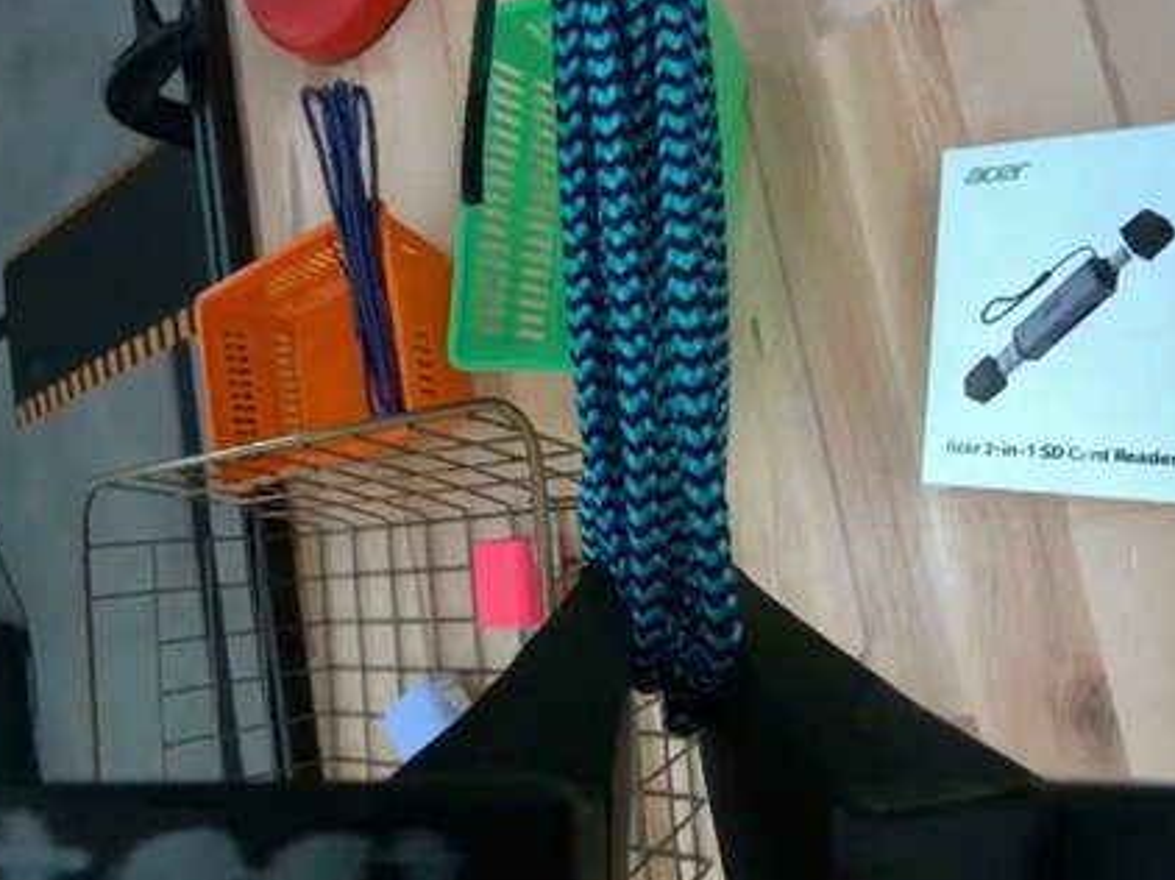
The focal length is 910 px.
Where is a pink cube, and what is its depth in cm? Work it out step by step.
Location: (505, 558)
Endpoints: (503, 541), (510, 627)
Apparent span = √((510 - 503)² + (627 - 541)²) = 86 px
Real span ≈ 3.7 cm
Depth = focal length · real span / apparent span = 910 · 3.7 / 86 = 39.2 cm
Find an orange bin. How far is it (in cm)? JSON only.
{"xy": [282, 366], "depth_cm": 52.0}
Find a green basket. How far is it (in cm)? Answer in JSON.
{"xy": [510, 330], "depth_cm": 40.2}
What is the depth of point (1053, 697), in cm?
30.0
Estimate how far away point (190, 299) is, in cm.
207.3
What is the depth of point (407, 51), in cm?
48.6
